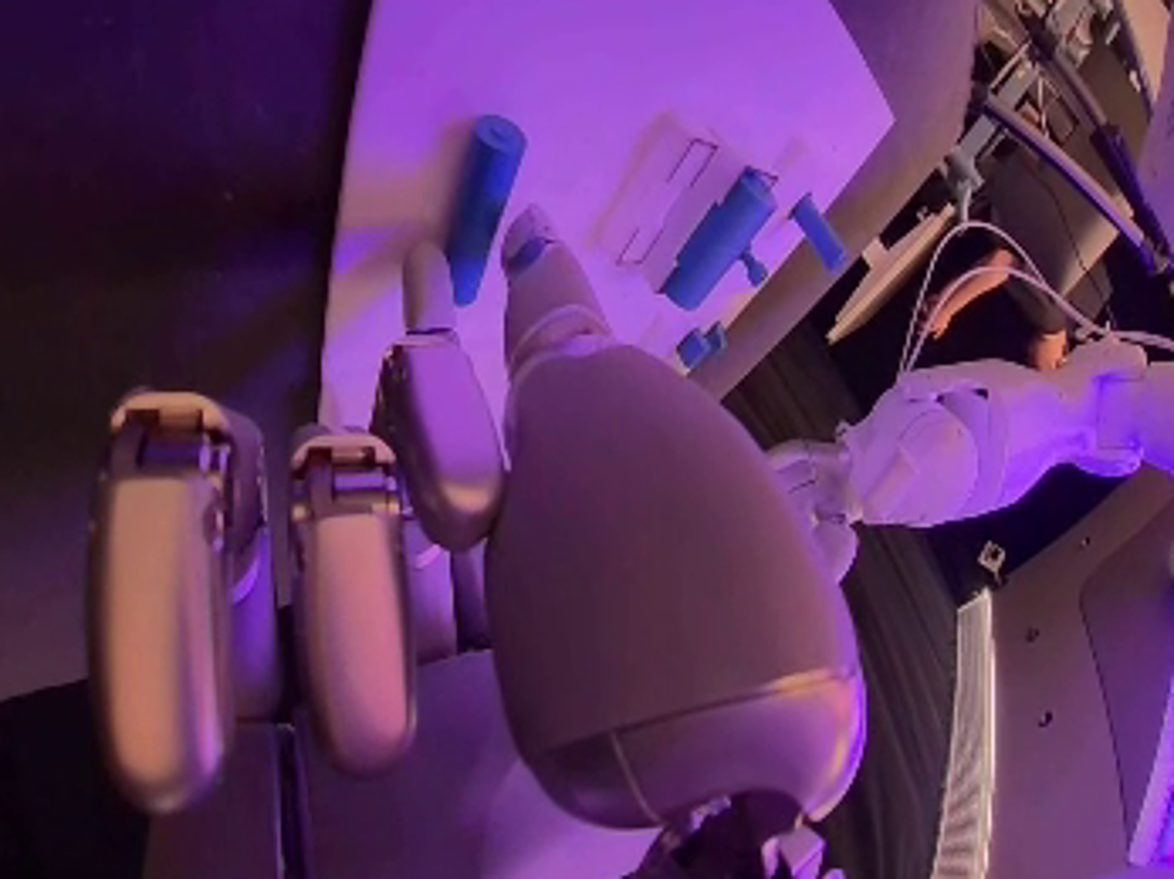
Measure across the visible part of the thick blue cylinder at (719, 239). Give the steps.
True span ≈ 6.4 cm
Edges: (673, 302), (764, 180)
Apparent span = √((764 - 673)² + (302 - 180)²) = 152 px
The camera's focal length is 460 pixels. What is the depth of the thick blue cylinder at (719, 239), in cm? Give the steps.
Distance from the camera = focal length · true span / apparent span = 460 · 6.4 / 152 = 19.4 cm
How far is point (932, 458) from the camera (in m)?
0.29
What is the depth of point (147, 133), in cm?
7.3
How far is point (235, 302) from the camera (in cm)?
11.8
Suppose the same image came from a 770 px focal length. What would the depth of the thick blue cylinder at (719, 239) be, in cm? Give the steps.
Distance from the camera = focal length · true span / apparent span = 770 · 6.4 / 152 = 32.4 cm
